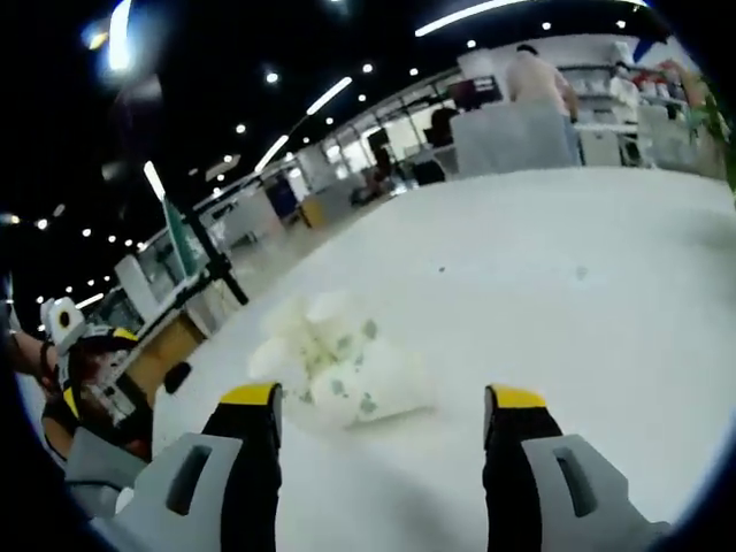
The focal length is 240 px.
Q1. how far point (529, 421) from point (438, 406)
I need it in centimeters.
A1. 12.0 cm

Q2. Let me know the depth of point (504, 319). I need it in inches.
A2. 8.9 in

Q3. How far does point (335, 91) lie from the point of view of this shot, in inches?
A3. 137.4 in

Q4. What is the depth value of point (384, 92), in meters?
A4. 4.283 m

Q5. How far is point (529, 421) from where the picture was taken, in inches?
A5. 2.7 in

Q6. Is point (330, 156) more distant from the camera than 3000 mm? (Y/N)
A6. Y

